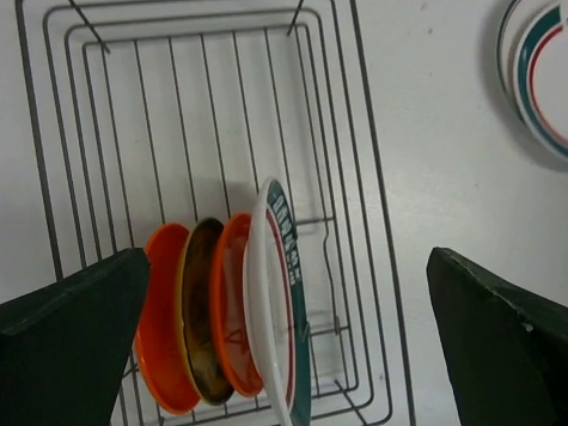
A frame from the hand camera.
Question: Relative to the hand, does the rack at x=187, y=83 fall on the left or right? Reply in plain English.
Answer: That's left.

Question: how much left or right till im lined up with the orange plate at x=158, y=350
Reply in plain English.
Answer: Looks like 3.6 inches to the left.

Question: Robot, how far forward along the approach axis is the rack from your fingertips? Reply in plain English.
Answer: The rack: 11.6 inches.

